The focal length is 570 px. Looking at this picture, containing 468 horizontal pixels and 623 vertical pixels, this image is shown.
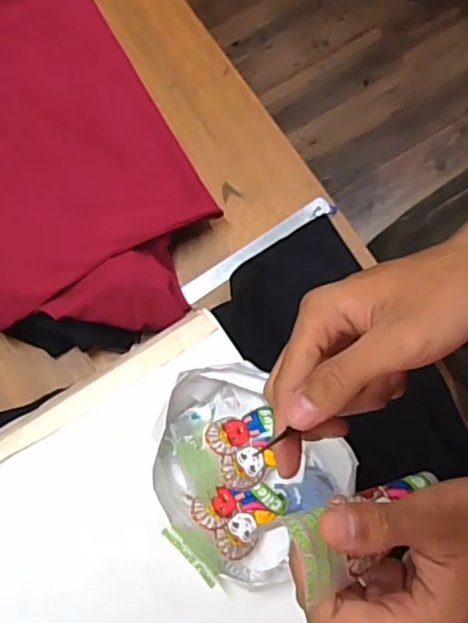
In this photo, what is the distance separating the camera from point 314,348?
28.6cm

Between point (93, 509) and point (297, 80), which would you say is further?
point (297, 80)

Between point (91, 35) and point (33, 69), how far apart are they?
3.78 inches

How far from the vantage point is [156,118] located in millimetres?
811

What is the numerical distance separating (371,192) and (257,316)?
3.269 ft

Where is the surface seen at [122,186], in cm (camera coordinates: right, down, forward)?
(-14.1, -15.4, 74.1)

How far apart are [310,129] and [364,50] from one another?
29.7cm

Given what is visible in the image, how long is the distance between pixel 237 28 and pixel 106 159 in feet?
3.816

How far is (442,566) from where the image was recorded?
0.240 metres

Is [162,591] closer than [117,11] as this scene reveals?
Yes

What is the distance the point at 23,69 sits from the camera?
80.3 centimetres

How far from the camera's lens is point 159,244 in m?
0.731

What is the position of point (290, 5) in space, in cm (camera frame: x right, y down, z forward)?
(16.9, -89.7, 178.6)

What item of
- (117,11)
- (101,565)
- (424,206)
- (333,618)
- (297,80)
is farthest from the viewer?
(297,80)

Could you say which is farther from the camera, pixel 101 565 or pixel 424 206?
pixel 424 206

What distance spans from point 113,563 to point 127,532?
0.030 meters

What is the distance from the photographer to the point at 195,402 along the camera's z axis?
539 millimetres

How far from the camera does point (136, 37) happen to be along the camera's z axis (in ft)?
2.797

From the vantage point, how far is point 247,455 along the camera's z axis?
0.494m

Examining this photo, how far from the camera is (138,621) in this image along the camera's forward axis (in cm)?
51.1

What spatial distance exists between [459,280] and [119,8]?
79.2 cm

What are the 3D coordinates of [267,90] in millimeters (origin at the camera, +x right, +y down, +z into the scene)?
(97, -627, 1712)

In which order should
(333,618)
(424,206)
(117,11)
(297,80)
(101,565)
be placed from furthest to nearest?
(297,80) > (117,11) > (424,206) > (101,565) > (333,618)
